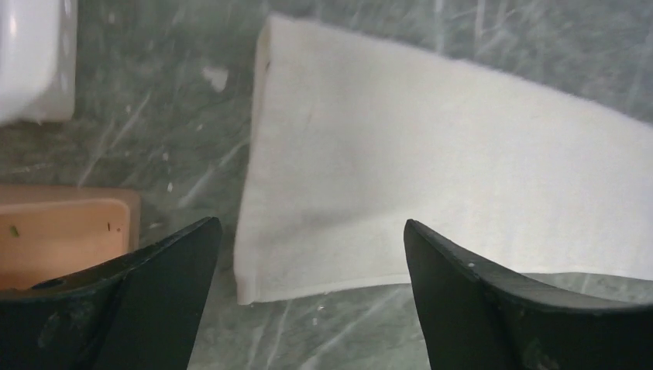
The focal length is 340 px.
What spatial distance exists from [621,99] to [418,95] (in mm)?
250

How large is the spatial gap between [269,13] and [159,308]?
159mm

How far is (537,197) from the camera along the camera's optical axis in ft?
0.946

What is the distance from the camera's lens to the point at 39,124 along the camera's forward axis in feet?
0.483

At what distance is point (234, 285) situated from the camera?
18.8 centimetres

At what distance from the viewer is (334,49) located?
7.93 inches

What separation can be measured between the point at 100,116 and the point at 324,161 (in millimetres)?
118

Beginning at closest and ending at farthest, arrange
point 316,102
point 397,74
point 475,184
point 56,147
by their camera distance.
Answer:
point 56,147, point 316,102, point 397,74, point 475,184

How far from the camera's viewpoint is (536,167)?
0.285 m

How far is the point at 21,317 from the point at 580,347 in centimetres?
8.7

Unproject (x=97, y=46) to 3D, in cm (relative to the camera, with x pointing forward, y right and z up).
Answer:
(15.4, -10.7, 6.4)

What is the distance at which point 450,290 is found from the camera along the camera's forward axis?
0.311ft

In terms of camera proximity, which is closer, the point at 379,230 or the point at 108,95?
the point at 108,95

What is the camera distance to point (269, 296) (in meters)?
0.197

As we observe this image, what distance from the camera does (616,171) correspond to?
335 millimetres

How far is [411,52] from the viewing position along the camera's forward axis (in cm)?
22.4

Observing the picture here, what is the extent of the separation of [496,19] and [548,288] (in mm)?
244

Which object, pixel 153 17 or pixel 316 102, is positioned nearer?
pixel 153 17

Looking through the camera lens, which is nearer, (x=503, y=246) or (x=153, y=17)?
(x=153, y=17)

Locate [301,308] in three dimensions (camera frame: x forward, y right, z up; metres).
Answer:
(0.206, -0.015, -0.076)

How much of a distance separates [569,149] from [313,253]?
0.849 feet

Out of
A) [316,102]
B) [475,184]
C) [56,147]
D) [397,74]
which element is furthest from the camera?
[475,184]

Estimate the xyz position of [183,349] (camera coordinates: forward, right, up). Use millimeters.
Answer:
(110, -48, -55)
